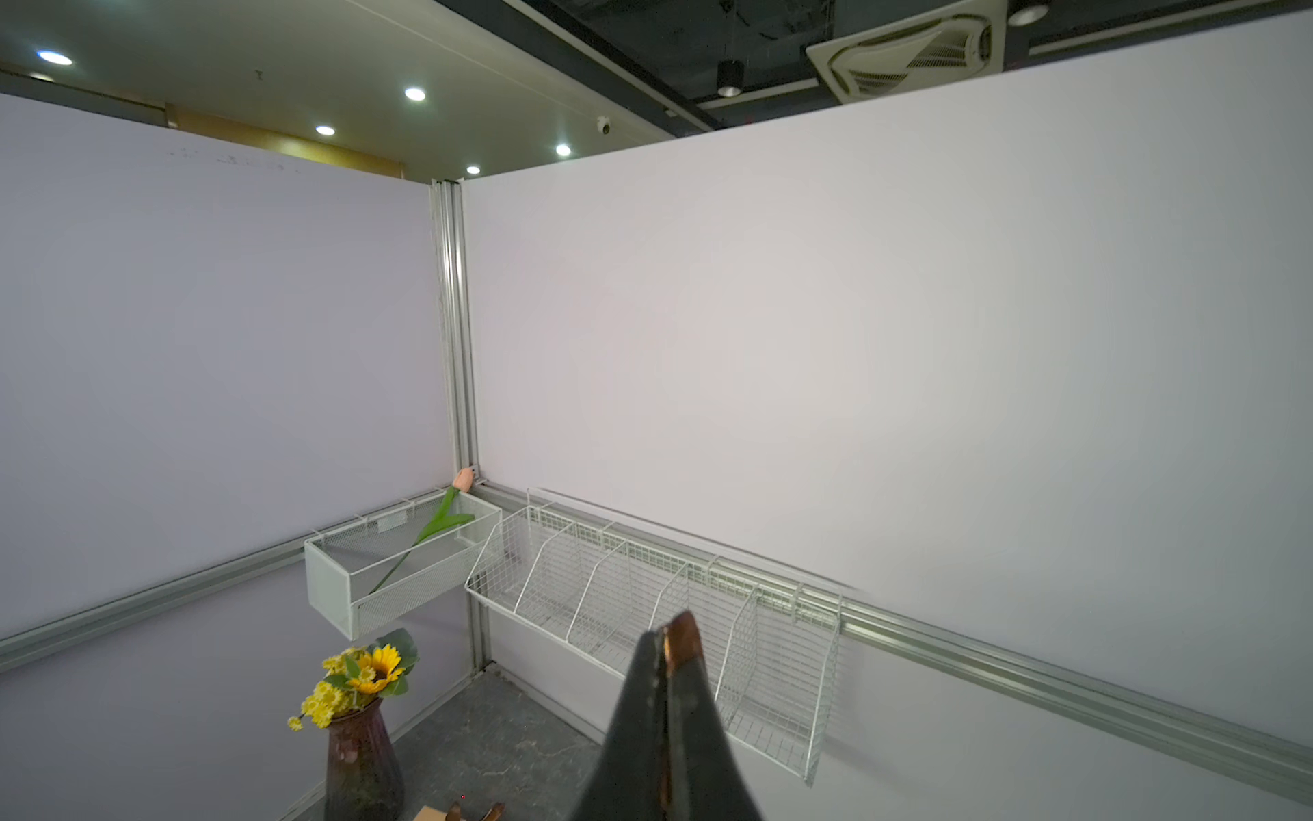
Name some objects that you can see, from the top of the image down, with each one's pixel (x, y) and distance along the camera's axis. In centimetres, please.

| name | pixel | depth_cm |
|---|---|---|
| white wire basket | [416, 557] | 82.9 |
| yellow sunflower bouquet | [355, 677] | 63.9 |
| brown glass vase | [364, 778] | 66.9 |

